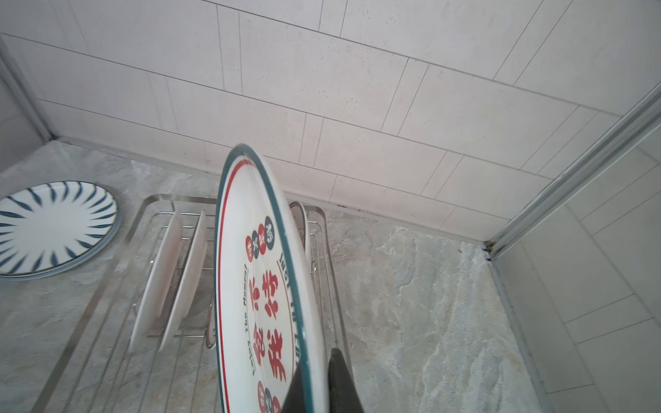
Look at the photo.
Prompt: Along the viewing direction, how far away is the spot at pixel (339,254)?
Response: Roughly 539 mm.

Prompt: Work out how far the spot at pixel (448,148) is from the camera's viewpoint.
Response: Roughly 549 mm.

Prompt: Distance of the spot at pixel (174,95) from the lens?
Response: Roughly 524 mm.

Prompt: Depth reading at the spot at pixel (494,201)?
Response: Roughly 622 mm.

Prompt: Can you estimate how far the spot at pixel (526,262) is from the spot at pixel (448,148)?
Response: Roughly 327 mm.

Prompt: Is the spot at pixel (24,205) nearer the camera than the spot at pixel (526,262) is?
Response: Yep.

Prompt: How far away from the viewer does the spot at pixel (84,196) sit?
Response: Roughly 466 mm.

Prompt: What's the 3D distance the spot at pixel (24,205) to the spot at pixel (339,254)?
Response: Roughly 611 mm.

